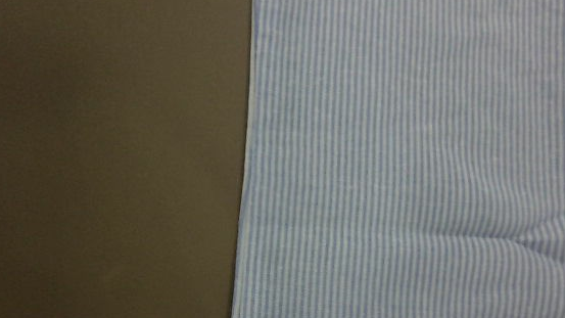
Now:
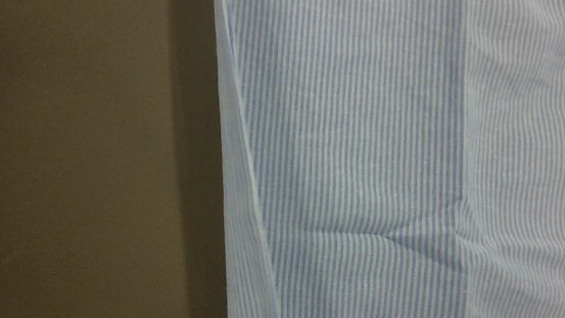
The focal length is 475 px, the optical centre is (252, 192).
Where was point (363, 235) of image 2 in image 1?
[490, 239]
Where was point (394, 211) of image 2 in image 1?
[524, 211]
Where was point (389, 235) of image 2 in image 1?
[520, 239]
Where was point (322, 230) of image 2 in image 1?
[443, 233]
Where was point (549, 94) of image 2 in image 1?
out of view
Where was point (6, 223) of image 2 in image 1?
[98, 228]
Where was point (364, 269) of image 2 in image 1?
[492, 277]
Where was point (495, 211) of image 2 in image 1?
out of view
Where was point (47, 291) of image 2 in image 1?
[143, 304]
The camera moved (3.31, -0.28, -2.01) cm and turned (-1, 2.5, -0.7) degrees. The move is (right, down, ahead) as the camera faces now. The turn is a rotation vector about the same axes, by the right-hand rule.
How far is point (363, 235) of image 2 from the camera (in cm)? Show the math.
Same point in image 1: (490, 239)
Lens distortion: small
Without the rotation = (490, 239) rotated by (1, -2.5, 0.7) degrees = (464, 232)
Parallax in x = 464 - 363 = 101 px
Pixels from centre = 464 - 252 = 212 px
Depth = (focal length * move right - pixels from centre * move ahead) / parallax = (475 * 3.31 - 212 * (-2.01)) / 101 = (1572.25 - (-426.12)) / 101 = 1998.37 / 101 = 19.8 cm
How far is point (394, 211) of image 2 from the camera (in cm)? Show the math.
Same point in image 1: (524, 211)
Lens distortion: small
Without the rotation = (524, 211) rotated by (1, -2.5, 0.7) degrees = (497, 205)
Parallax in x = 497 - 394 = 103 px
Pixels from centre = 497 - 252 = 245 px
Depth = (focal length * move right - pixels from centre * move ahead) / parallax = (475 * 3.31 - 245 * (-2.01)) / 103 = (1572.25 - (-492.45)) / 103 = 2064.7 / 103 = 20.0 cm
